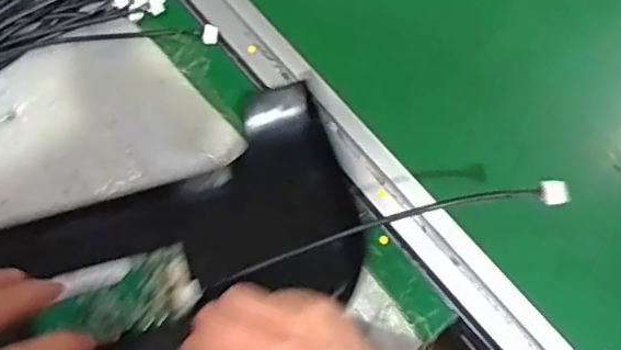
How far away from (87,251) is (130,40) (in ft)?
0.652

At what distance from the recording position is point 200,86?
1.701 feet

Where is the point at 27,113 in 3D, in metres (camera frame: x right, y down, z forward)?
(-0.226, -0.049, 0.508)

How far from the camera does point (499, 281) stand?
48.2cm

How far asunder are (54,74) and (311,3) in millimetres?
292

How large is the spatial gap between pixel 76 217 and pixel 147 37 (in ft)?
0.593

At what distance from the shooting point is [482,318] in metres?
0.469

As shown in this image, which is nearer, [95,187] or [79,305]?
[79,305]

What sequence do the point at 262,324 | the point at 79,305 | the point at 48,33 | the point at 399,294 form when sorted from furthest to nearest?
1. the point at 48,33
2. the point at 399,294
3. the point at 79,305
4. the point at 262,324

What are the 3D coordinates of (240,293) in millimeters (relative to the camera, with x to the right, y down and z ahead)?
(-39, 66, 353)

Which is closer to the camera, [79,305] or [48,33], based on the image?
[79,305]

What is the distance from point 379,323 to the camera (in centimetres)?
44.9

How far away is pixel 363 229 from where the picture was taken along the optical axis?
39.7 centimetres

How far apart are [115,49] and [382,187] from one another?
249 mm

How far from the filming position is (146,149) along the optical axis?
0.497m

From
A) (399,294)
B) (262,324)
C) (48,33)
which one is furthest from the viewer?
(48,33)

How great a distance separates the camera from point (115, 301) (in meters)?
0.403

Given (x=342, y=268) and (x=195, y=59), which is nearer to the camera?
(x=342, y=268)

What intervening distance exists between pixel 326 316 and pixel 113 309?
0.143m

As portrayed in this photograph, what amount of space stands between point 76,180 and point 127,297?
127mm

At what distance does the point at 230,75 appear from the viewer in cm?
52.7

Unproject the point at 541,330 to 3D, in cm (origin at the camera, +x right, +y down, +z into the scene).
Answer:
(17.3, 11.6, 46.5)

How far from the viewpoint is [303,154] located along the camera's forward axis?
444 mm
